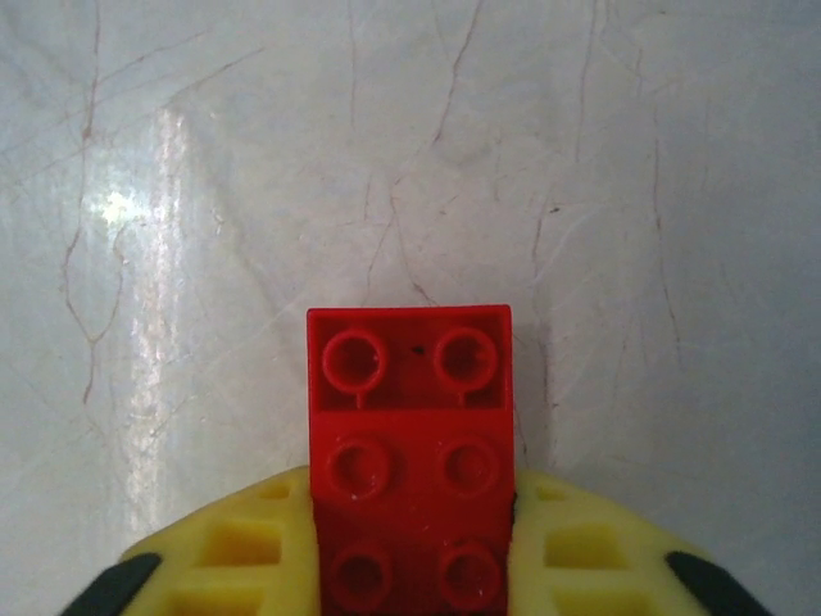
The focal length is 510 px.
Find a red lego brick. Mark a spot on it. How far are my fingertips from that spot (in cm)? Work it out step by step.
Where the fingertips would meet: pixel (412, 499), depth ≈ 9.3 cm
Red lego brick: pixel (412, 392), depth ≈ 8.0 cm
Ahead = object depth - fingertip depth = 8.0 - 9.3 = -1.3 cm
Right of the fingertips ≈ 0.0 cm
Down from the fingertips ≈ -2.2 cm
Total distance = sqrt(ahead^2 + right^2 + down^2) = sqrt((-1.3)^2 + 0.0^2 + (-2.2)^2) = 2.6 cm
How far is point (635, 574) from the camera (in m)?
0.061
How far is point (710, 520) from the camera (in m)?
0.095
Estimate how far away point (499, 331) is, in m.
0.081
